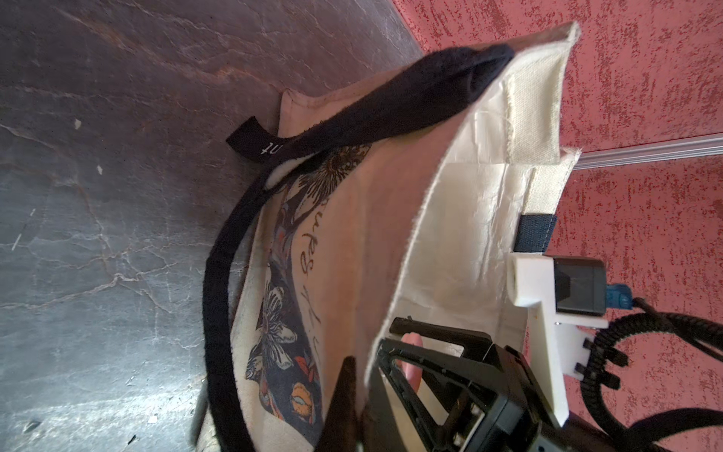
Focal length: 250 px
sideways alignment to the navy strap at column 218, row 274: left: 0.125 meters
forward gap from the fingertips along the tool axis to the navy strap at column 218, row 274: 0.121 meters
